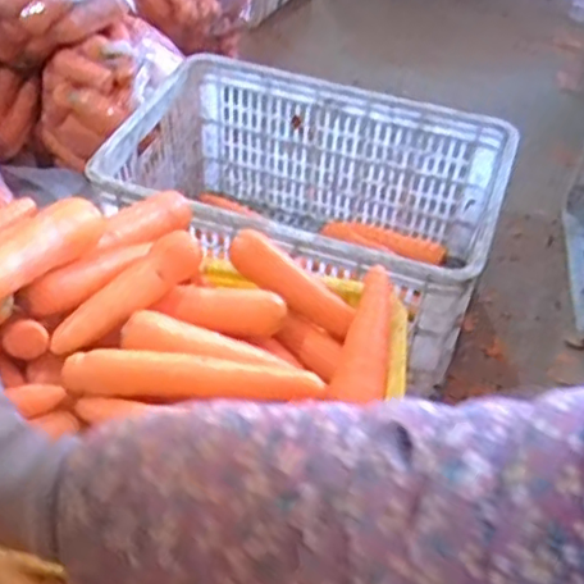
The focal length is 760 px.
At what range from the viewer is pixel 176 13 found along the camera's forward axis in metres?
1.604

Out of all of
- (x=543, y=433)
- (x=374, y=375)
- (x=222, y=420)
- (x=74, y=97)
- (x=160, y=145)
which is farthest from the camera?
(x=74, y=97)

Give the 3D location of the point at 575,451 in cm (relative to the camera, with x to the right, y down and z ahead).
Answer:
(9.4, 5.3, 25.4)

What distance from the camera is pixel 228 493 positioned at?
0.270 meters

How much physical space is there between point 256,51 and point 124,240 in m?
1.417

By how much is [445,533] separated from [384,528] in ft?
0.065

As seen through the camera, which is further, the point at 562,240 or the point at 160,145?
the point at 562,240

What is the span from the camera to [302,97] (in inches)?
50.16

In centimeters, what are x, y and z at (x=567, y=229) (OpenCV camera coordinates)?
(51.4, -11.6, 142.2)

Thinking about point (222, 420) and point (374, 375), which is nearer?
point (222, 420)

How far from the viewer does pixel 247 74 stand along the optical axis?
129.0cm

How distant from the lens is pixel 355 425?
285 millimetres

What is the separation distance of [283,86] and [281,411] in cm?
105.8

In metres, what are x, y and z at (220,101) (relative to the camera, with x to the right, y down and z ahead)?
(-0.126, -0.337, 1.338)

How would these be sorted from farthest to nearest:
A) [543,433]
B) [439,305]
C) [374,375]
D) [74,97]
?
[74,97] > [439,305] > [374,375] > [543,433]

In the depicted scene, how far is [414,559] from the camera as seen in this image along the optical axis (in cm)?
25.2

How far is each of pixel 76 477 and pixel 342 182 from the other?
43.58 inches

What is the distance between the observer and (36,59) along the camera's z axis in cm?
143.6

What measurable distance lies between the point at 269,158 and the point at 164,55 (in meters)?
0.279

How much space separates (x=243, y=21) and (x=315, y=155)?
2.017ft

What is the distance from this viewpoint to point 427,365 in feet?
3.349

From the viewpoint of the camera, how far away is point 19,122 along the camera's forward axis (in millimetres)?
1486

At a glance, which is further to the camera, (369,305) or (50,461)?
(369,305)
